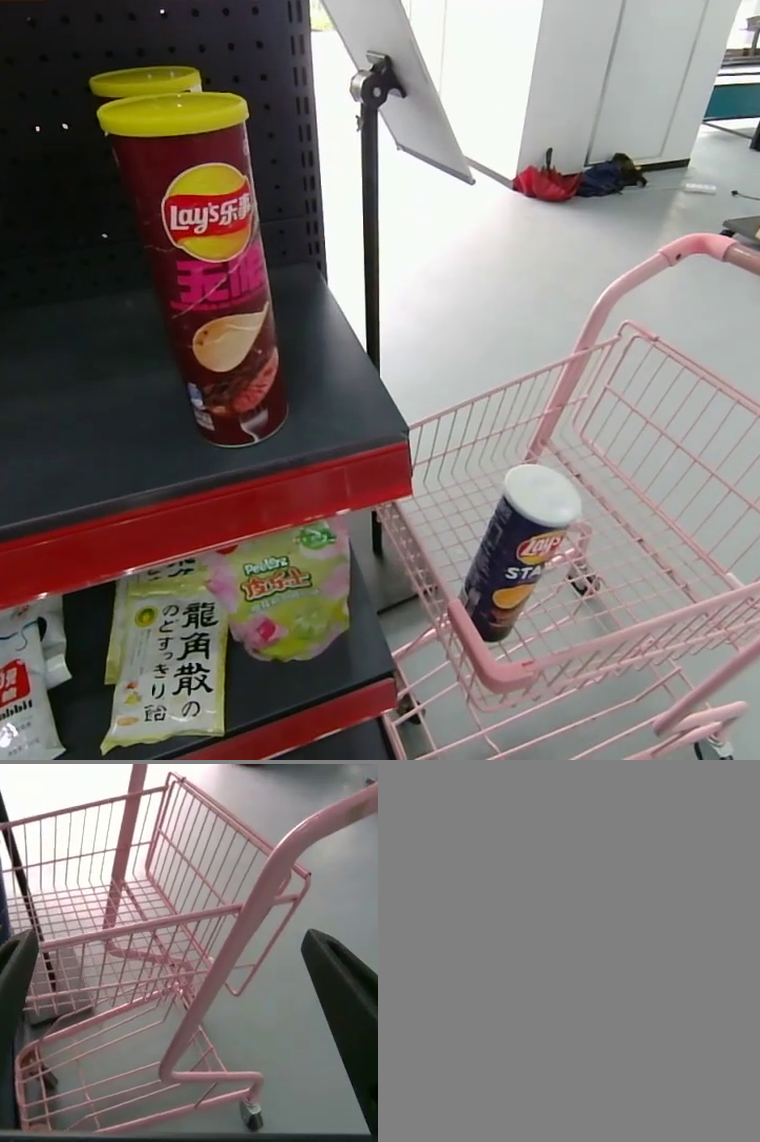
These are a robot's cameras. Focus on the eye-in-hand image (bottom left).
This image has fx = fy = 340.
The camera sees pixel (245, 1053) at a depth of 112 cm.
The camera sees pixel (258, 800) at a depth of 249 cm.
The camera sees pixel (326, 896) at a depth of 174 cm.
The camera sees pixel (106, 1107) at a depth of 90 cm.
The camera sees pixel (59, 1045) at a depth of 99 cm.
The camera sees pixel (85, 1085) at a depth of 91 cm.
